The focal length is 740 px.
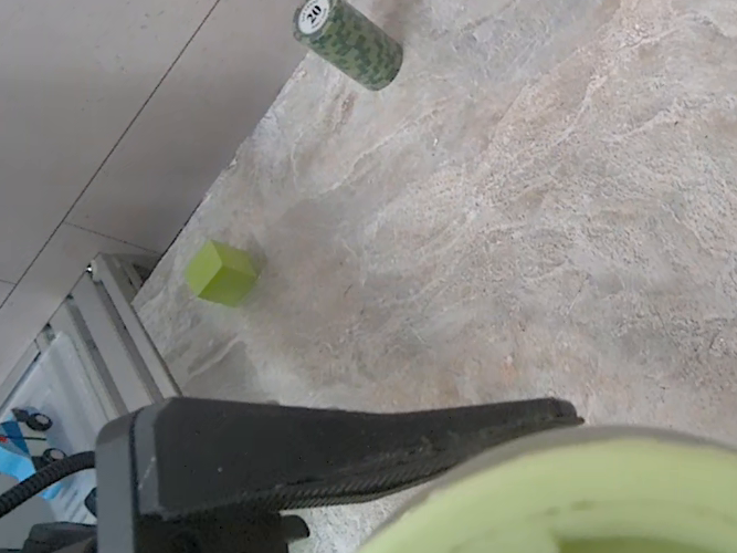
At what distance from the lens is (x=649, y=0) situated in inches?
16.68

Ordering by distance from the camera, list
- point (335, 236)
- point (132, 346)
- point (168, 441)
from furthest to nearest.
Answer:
point (132, 346) → point (335, 236) → point (168, 441)

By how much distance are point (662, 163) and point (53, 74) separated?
1.542 ft

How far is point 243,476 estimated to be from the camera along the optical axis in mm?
175

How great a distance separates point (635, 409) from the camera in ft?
1.223

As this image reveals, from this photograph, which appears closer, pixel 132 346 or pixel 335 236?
pixel 335 236

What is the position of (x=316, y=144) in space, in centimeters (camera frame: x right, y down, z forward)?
(-3.3, -9.5, 59.9)

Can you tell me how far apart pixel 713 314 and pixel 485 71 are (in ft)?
0.761

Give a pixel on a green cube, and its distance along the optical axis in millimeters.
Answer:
(224,268), 590 millimeters

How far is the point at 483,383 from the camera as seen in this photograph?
0.443 metres

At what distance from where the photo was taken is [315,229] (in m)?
0.574

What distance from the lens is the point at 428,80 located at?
53.7 centimetres

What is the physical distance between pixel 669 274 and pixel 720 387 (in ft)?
0.208

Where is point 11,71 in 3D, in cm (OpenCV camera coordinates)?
(-24.2, -14.4, 63.8)

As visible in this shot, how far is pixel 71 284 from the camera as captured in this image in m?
0.756

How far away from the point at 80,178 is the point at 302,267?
0.762 ft

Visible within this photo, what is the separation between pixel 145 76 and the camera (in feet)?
2.217
